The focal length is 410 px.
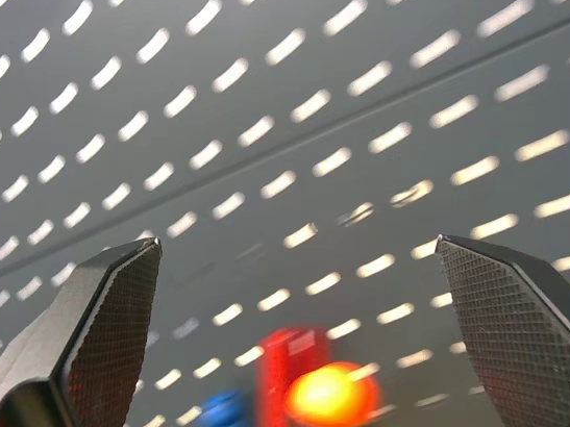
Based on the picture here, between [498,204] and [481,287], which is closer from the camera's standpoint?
[481,287]

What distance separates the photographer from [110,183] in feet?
0.63

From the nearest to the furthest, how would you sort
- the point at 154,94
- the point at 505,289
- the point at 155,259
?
1. the point at 505,289
2. the point at 155,259
3. the point at 154,94

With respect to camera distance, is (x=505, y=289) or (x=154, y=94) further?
(x=154, y=94)

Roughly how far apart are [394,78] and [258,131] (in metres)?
0.06

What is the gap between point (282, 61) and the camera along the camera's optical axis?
0.531ft

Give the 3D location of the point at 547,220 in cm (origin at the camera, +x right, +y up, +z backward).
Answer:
(10.0, -0.3, -15.8)

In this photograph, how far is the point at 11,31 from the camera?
17.9 cm

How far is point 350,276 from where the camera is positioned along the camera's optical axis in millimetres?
180

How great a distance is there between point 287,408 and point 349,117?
0.401 ft

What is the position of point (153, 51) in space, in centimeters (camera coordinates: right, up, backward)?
(-5.5, 6.9, -17.0)

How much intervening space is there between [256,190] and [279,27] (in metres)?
0.07

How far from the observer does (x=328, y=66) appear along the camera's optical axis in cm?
15.9

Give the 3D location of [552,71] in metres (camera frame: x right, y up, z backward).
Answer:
(0.093, 0.050, -0.145)

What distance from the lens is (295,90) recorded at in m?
0.16

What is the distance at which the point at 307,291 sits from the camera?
0.18 m

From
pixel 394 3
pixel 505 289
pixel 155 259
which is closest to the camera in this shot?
pixel 505 289

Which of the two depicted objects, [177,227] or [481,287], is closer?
[481,287]

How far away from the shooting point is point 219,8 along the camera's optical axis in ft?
0.53

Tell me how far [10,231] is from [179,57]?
0.13 meters

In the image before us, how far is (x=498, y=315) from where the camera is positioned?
0.263 feet

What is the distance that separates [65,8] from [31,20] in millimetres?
18

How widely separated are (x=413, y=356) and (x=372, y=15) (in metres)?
0.14
